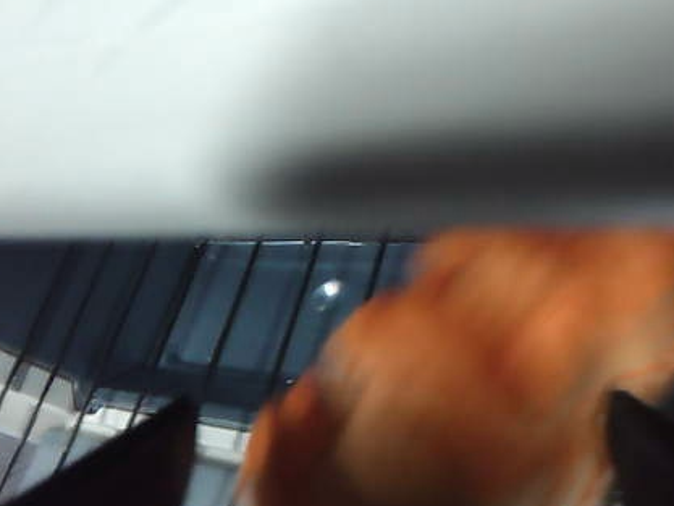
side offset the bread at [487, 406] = Right: 0.012 m
